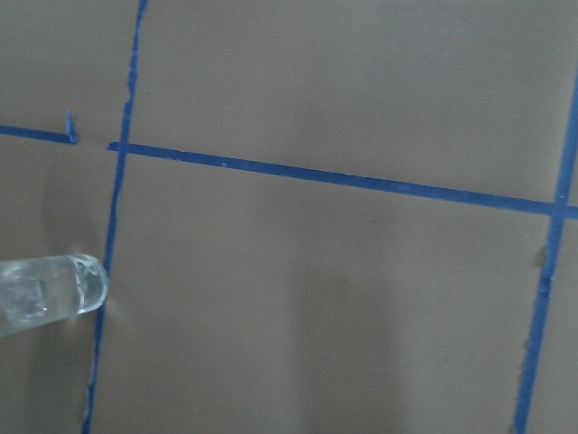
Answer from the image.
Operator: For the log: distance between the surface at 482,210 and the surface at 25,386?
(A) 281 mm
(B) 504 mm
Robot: (B) 504 mm
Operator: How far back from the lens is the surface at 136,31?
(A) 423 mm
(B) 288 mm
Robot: (A) 423 mm
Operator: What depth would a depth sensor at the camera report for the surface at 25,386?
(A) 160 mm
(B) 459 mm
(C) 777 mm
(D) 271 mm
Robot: (B) 459 mm
